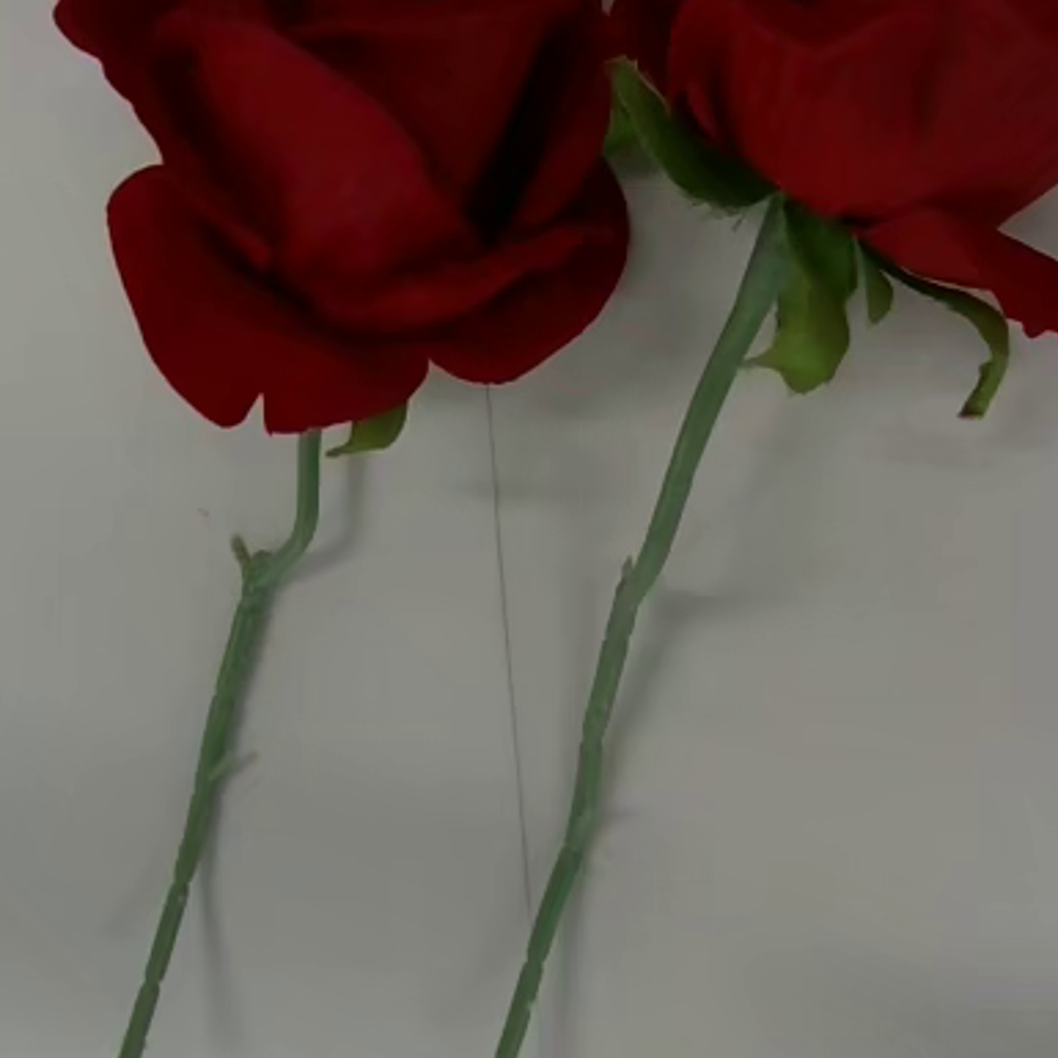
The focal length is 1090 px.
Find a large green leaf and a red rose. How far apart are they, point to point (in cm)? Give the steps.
Large green leaf: pixel (658, 130), depth ≈ 13.1 cm
Red rose: pixel (364, 114), depth ≈ 13.8 cm
Difference across the image ≈ 3.8 cm
Depth difference = 13.8 - 13.1 = 0.7 cm
Distance = sqrt(difference across the image^2 + depth difference^2) = sqrt(3.8^2 + 0.7^2) = 3.9 cm
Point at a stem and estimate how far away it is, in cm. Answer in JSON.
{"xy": [768, 265], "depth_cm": 15.3}
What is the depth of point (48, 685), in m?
0.301
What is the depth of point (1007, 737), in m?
0.208
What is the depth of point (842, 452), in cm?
19.7
